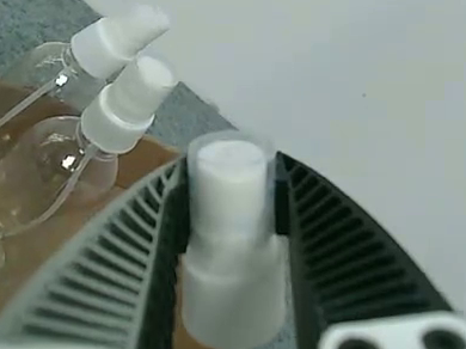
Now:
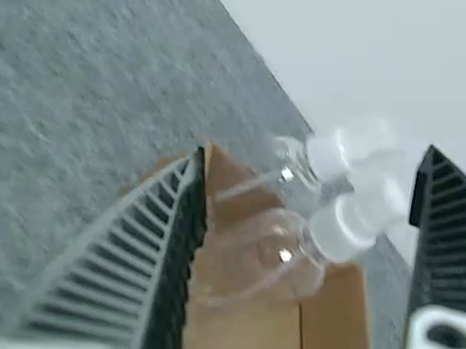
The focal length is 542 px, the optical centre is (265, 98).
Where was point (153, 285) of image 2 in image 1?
on the gripper
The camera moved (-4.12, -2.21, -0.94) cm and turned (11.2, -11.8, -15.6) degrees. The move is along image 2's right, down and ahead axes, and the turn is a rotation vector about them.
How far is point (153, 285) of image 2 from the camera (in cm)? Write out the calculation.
Match in image 1: it moves with the camera, so can't triangulate
Estimated depth ≈ 8.6 cm
